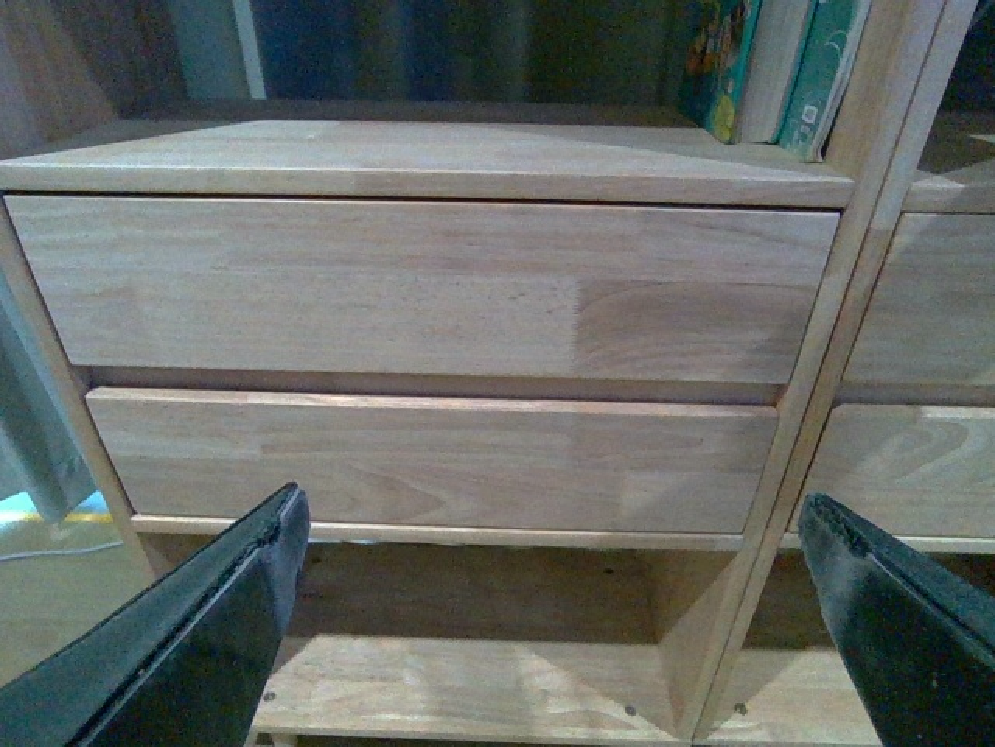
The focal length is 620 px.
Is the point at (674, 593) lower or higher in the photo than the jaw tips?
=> In the photo, the point at (674, 593) appears lower than the jaw tips.
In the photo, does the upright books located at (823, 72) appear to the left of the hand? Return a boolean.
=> false
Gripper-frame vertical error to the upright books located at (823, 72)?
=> 0.043 metres up in the tool frame.
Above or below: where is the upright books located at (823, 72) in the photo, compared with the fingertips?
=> In the photo, the upright books located at (823, 72) is above the fingertips.
